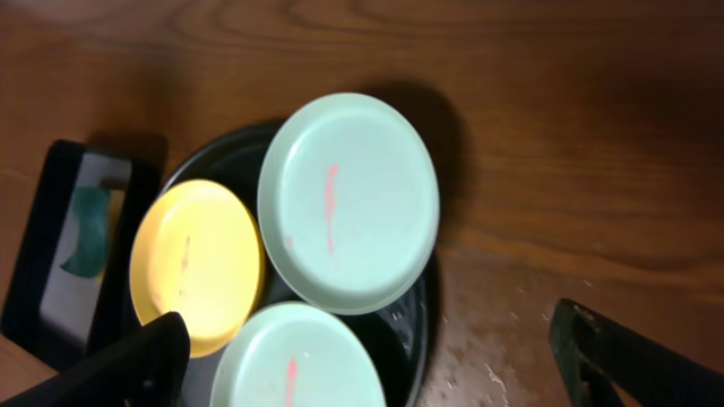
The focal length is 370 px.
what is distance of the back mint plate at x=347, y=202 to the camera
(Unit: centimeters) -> 34 cm
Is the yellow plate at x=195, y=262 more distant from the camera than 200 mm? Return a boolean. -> true
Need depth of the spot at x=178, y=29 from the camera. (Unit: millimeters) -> 490 mm
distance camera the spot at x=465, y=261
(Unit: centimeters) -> 30 cm
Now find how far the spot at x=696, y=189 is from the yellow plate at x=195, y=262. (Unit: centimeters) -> 45 cm
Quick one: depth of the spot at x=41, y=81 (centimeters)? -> 62 cm
